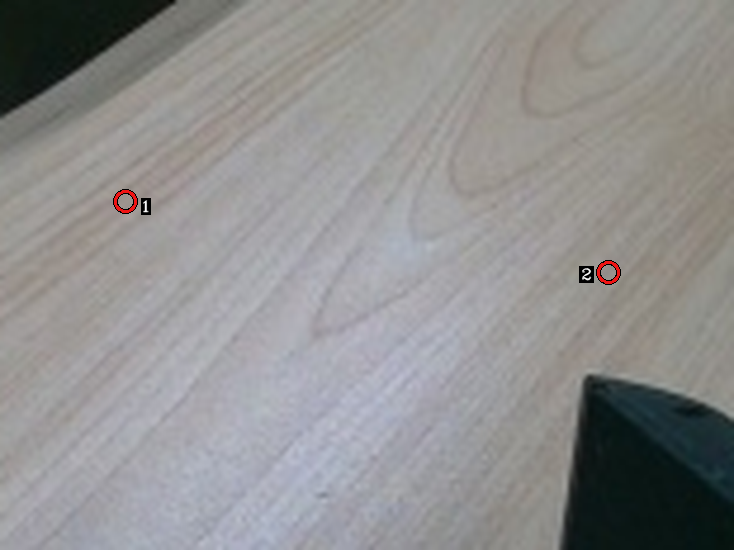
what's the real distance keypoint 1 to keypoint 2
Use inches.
3.7 inches
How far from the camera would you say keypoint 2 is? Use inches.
7.8 inches
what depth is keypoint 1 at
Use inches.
8.2 inches
